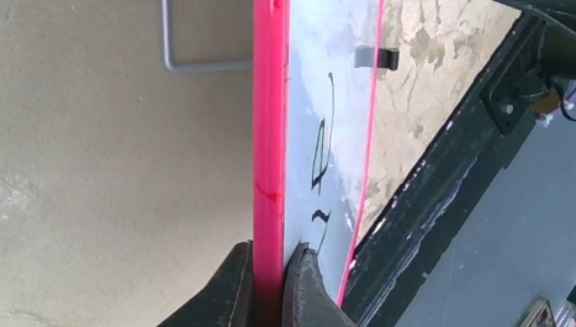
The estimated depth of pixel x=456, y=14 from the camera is 445 millimeters.
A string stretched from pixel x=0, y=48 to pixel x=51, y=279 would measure 126 millimeters.
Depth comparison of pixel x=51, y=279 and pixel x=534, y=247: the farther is pixel x=534, y=247.
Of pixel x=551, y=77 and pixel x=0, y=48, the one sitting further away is pixel x=551, y=77.
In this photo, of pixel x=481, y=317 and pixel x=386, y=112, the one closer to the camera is pixel x=386, y=112.
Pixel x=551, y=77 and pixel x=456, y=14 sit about 152 millimeters from each other.
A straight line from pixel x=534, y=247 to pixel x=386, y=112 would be 381 millimeters long.
